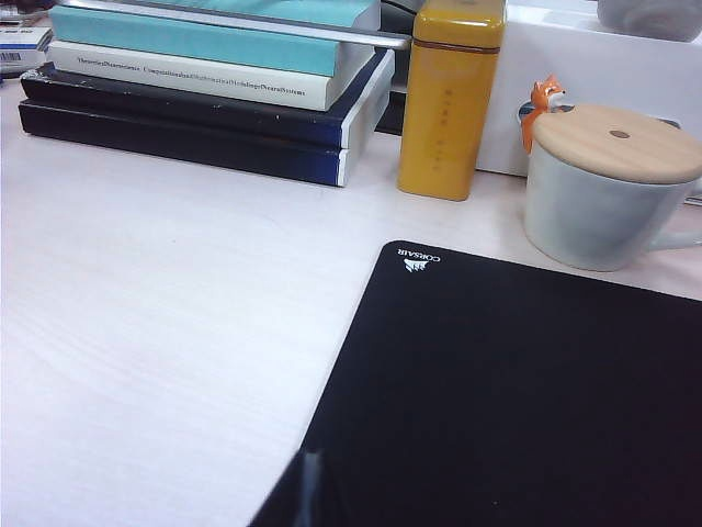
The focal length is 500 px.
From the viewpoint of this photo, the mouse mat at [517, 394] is 249 mm away.
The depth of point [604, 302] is 307 mm.
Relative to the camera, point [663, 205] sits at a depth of 297 mm.
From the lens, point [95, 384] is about 244 mm away.
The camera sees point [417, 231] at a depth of 366 mm.
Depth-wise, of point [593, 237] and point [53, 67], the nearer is point [593, 237].
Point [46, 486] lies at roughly 203 mm from the camera.
